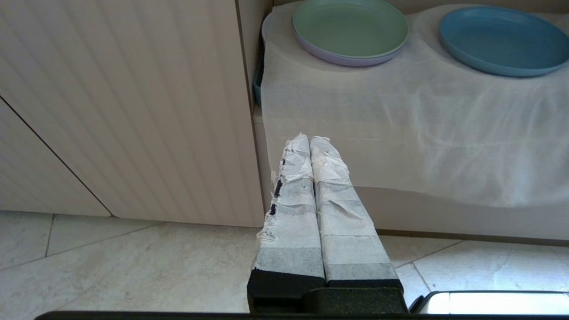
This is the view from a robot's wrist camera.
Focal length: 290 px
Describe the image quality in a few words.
Slightly soft and a bit grainy
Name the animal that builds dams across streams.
The beaver
How far into the scene is the surface at (188, 63), counting from the camera?
377 millimetres
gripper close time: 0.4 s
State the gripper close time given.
The gripper close time is 0.4 s.
What's the depth to the blue plate located at (504, 40)?
499 millimetres
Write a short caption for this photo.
A gripper with taped fingers points toward plates resting on a white cloth.
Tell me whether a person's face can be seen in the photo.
No, there is no face in view.
